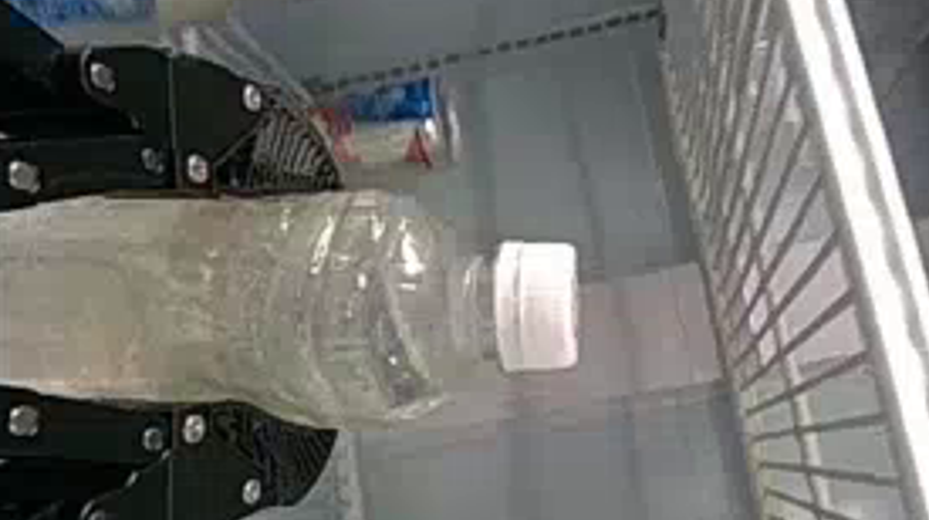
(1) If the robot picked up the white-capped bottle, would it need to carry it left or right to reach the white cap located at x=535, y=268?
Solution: Right.
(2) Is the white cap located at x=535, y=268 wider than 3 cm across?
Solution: No.
